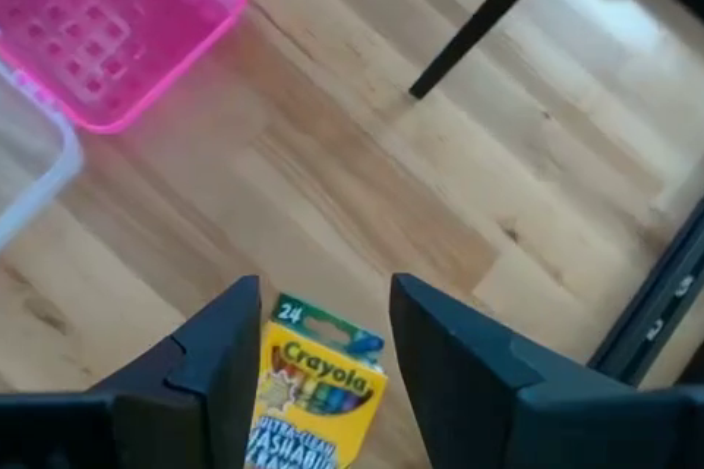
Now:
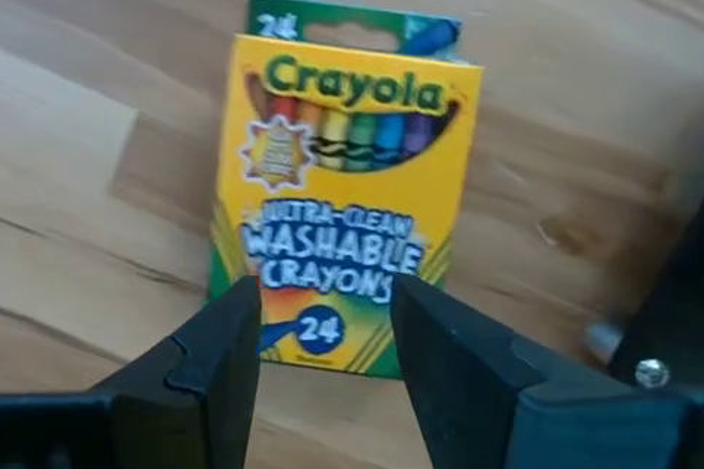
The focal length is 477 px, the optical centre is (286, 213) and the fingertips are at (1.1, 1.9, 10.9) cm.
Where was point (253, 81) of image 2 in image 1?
[276, 349]
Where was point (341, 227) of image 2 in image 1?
[297, 442]
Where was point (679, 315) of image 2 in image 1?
out of view
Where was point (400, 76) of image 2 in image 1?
[348, 370]
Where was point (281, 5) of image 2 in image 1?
[295, 301]
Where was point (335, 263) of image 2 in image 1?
[288, 461]
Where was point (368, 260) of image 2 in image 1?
[305, 465]
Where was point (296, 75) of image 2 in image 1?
[298, 354]
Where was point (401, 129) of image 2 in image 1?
[341, 397]
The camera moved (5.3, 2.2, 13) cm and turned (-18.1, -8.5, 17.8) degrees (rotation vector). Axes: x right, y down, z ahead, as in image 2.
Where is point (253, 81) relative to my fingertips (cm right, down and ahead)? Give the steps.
In image 1: (276, 349)
Lens distortion: small
Without the rotation = (276, 349) rotated by (18.1, 8.5, -17.8) degrees = (364, 183)
Parallax in x = 364 - 253 = 111 px
Pixels from centre = 364 - 286 = 78 px
Depth = (focal length * move right - pixels from centre * move ahead) / parallax = (477 * 5.3 - 78 * 13) / 111 = (2528.1 - 1014) / 111 = 1514.1 / 111 = 13.6 cm
Right of the camera = (x - centre x) * depth / focal length = (253 - 286) * 13.6 / 477 = -0.9 cm
Down from the camera = (y - centre y) * depth / focal length = (81 - 213) * 13.6 / 477 = -3.8 cm
From the fingertips = (right, down, depth) - fingertips = (-0.9, -3.8, 13.6) - (1.1, 1.9, 10.9) = (-2.0, -5.7, 2.7) cm
Between the fingers? no
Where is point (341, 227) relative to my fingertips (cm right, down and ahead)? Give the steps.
In image 1: (297, 442)
Lens distortion: small
Without the rotation = (297, 442) rotated by (18.1, 8.5, -17.8) degrees = (407, 258)
Parallax in x = 407 - 341 = 66 px
Pixels from centre = 407 - 286 = 121 px
Depth = (focal length * move right - pixels from centre * move ahead) / parallax = (477 * 5.3 - 121 * 13) / 66 = (2528.1 - 1573) / 66 = 955.1 / 66 = 14.5 cm
Right of the camera = (x - centre x) * depth / focal length = (341 - 286) * 14.5 / 477 = 1.7 cm
Down from the camera = (y - centre y) * depth / focal length = (227 - 213) * 14.5 / 477 = 0.4 cm
From the fingertips = (right, down, depth) - fingertips = (1.7, 0.4, 14.5) - (1.1, 1.9, 10.9) = (0.6, -1.5, 3.6) cm
Between the fingers? no
